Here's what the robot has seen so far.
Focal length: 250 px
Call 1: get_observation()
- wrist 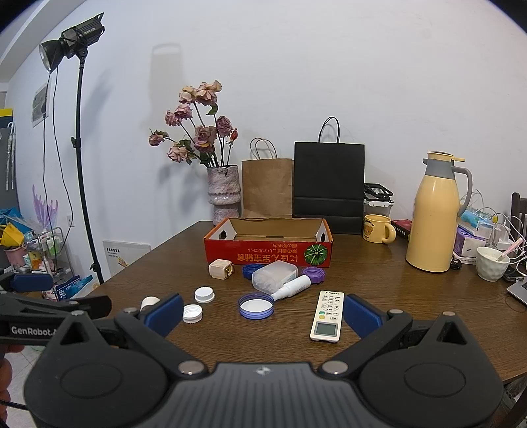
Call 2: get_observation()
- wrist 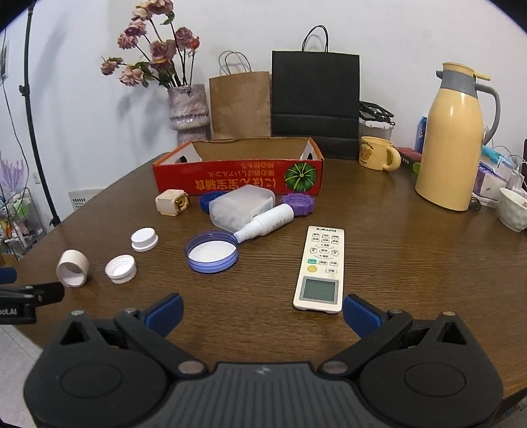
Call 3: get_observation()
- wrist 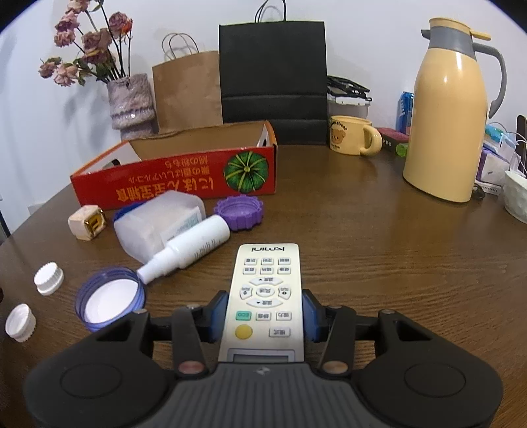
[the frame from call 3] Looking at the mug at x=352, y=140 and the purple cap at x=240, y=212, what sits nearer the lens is the purple cap.
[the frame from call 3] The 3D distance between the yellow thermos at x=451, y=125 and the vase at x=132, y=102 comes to 71.6 centimetres.
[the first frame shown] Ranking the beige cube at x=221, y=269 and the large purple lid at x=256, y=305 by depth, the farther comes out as the beige cube.
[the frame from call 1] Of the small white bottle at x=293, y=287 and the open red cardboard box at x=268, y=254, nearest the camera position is the small white bottle.
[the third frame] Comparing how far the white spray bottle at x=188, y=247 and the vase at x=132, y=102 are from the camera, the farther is the vase.
